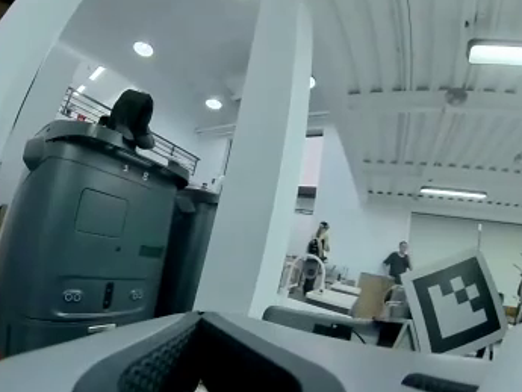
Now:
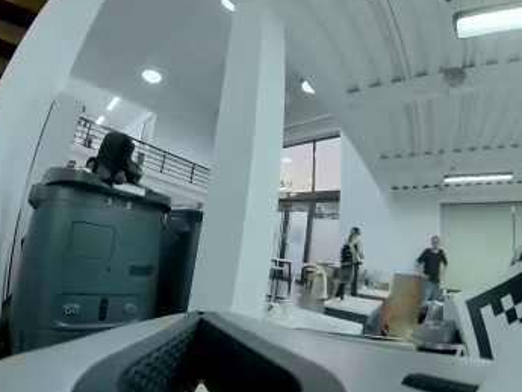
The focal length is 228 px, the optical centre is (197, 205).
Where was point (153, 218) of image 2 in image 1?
[167, 193]
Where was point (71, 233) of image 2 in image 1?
[79, 203]
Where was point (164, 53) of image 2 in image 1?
[161, 27]
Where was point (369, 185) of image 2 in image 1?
[347, 186]
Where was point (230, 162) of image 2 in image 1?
[257, 143]
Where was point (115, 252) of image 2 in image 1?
[127, 229]
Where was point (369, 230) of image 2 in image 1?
[340, 228]
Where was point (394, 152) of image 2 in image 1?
[378, 157]
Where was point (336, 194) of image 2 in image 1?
[312, 191]
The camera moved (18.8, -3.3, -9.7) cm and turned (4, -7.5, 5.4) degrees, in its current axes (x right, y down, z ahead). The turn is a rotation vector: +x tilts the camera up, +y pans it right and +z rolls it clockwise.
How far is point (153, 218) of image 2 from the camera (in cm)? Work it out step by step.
In image 1: (167, 193)
Lens distortion: small
With the camera's turn undone = (167, 193) rotated by (-4, 7.5, -5.4) degrees = (197, 210)
Shift in x = 197 − 153 = 44 px
Pixels from centre = 197 − 197 = 0 px
Depth = (focal length × move right − pixels from centre × move ahead) ÷ shift = (228 × 18.8 − 0 × (-9.7)) ÷ 44 = (4286.4 − 0) ÷ 44 = 4286.4 ÷ 44 = 97.4 cm
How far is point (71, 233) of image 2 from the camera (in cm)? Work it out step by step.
In image 1: (79, 203)
Lens distortion: too large to triangulate
Depth by eye ≈ 73.3 cm
